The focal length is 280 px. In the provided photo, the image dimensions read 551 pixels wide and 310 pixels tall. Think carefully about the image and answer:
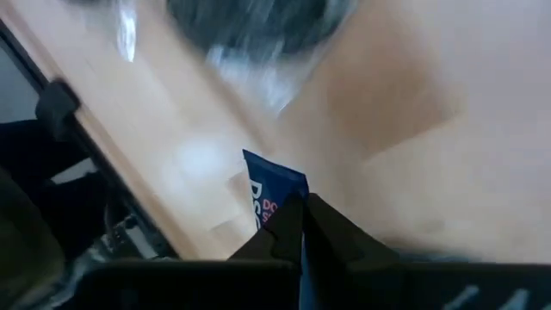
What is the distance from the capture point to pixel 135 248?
0.766ft

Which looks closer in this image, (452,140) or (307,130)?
(452,140)

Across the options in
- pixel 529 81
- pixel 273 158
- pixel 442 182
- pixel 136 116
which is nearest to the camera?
pixel 529 81

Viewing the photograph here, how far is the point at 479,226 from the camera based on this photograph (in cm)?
12.9

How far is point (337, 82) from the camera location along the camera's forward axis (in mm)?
131

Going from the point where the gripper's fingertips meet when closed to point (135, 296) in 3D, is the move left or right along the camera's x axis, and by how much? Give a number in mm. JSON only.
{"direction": "left", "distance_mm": 28}

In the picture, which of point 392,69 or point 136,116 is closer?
point 392,69

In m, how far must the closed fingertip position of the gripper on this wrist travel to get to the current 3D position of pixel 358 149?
0.048

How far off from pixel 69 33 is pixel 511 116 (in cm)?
26.1

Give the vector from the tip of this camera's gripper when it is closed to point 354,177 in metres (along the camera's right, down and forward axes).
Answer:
(0.030, -0.007, 0.037)

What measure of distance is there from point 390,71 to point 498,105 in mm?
43

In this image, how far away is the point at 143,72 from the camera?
178mm

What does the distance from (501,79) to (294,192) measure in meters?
0.090

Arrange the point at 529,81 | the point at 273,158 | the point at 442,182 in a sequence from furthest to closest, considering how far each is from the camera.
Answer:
1. the point at 273,158
2. the point at 442,182
3. the point at 529,81

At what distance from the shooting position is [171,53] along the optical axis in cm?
16.3

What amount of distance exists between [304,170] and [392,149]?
0.156 ft

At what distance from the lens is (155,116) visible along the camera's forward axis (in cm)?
18.8

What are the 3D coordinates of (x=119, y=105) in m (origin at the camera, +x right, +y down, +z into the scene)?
(-0.112, -0.037, 0.199)

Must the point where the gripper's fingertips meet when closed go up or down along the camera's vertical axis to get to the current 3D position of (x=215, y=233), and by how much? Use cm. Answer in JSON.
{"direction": "down", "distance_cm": 3.9}

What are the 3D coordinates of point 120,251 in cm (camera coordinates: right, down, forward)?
(-12.8, 7.9, 22.9)

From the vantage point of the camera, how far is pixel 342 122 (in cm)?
13.8

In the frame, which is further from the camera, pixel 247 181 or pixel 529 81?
pixel 247 181

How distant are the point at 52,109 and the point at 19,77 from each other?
47 mm

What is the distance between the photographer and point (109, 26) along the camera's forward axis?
175 mm

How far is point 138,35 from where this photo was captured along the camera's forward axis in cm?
16.9

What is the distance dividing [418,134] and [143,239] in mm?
224

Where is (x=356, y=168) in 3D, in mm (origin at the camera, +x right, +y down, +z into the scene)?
(41, 6, 143)
